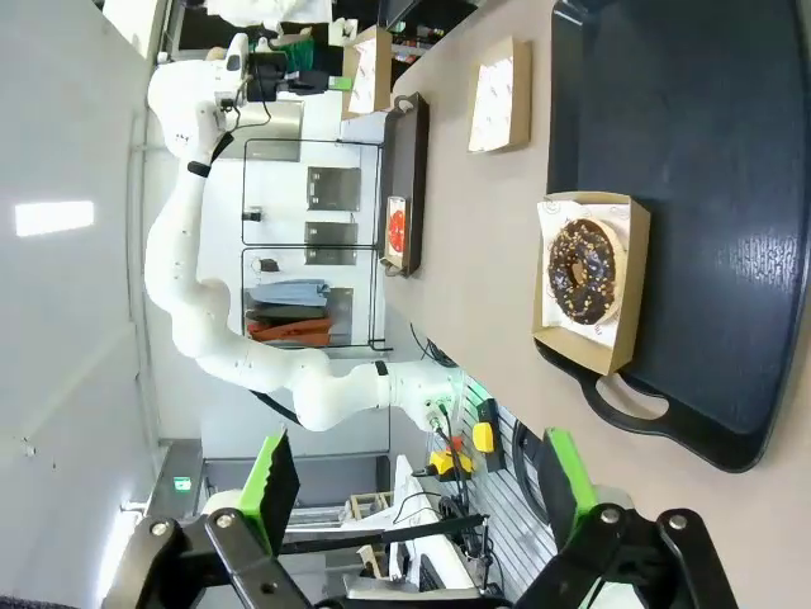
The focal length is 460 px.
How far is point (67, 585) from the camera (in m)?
1.920
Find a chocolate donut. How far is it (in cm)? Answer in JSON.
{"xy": [587, 254], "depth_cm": 36.5}
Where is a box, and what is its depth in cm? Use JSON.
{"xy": [499, 95], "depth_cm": 56.2}
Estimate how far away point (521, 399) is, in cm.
54.6
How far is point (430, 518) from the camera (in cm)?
111.6
